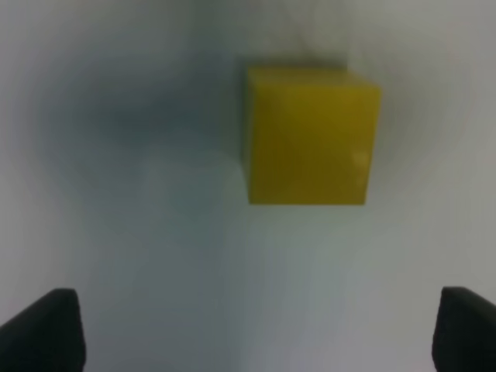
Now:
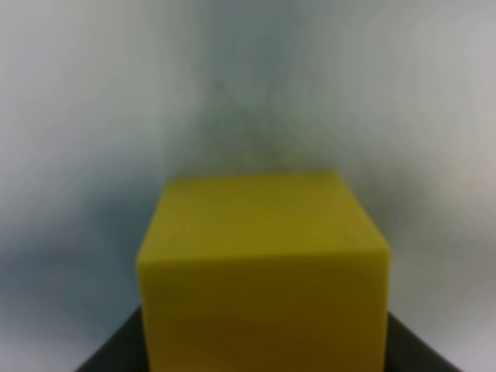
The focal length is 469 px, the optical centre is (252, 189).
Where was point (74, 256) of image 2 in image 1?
[168, 129]
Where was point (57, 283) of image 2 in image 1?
[156, 147]
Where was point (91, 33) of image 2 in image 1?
out of view
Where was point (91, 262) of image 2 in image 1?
[178, 133]
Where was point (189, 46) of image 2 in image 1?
out of view
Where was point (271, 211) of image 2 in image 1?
[305, 81]
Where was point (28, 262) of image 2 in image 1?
[138, 132]
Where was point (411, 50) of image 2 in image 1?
out of view
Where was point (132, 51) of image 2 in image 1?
out of view
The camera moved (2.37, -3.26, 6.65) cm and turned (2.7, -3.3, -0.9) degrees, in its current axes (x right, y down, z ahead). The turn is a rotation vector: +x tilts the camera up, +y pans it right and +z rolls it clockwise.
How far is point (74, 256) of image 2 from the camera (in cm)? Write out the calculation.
Same point in image 1: (168, 129)
Lens distortion: small
Without the rotation = (168, 129) rotated by (-2.7, 3.3, 0.9) degrees = (197, 151)
Parallax in x = 197 - 74 = 123 px
Pixels from centre = 197 - 252 = -55 px
Depth = (focal length * move right - pixels from centre * move ahead) / parallax = (469 * 2.37 - (-55) * 6.65) / 123 = (1111.53 - (-365.75)) / 123 = 1477.28 / 123 = 12.0 cm
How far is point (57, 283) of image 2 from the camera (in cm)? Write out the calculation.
Same point in image 1: (156, 147)
Lens distortion: small
Without the rotation = (156, 147) rotated by (-2.7, 3.3, 0.9) degrees = (185, 168)
Parallax in x = 185 - 57 = 128 px
Pixels from centre = 185 - 252 = -67 px
Depth = (focal length * move right - pixels from centre * move ahead) / parallax = (469 * 2.37 - (-67) * 6.65) / 128 = (1111.53 - (-445.55)) / 128 = 1557.08 / 128 = 12.2 cm
